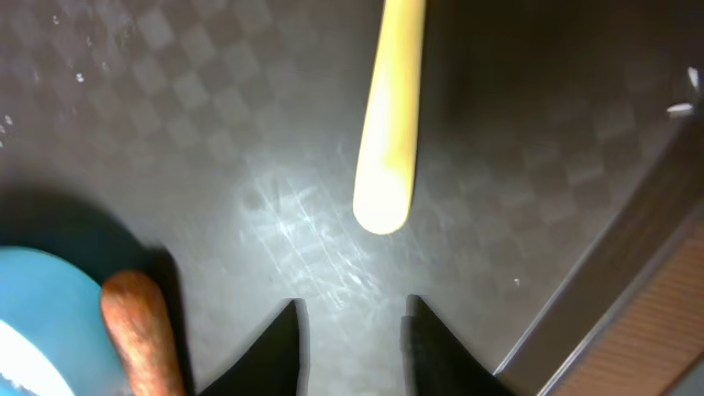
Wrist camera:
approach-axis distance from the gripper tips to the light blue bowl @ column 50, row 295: 2 inches
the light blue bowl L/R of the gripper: left
